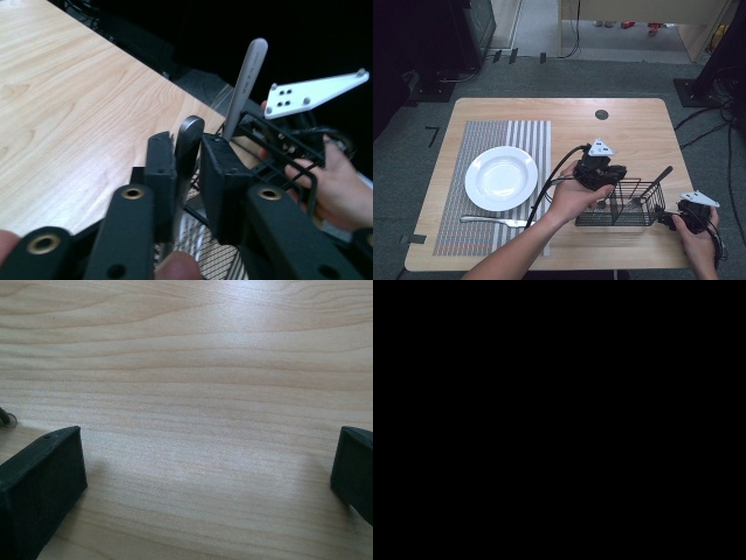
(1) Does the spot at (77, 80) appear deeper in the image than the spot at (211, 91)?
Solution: no
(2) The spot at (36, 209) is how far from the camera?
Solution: It's 0.228 m away.
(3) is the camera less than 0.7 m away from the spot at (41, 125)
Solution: yes
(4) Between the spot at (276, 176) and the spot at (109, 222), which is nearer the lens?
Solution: Looks like the spot at (109, 222).
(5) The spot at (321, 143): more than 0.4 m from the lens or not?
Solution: no
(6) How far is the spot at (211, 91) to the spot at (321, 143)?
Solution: Estimated: 1.240 m.
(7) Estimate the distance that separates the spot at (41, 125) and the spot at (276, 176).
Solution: 0.269 m
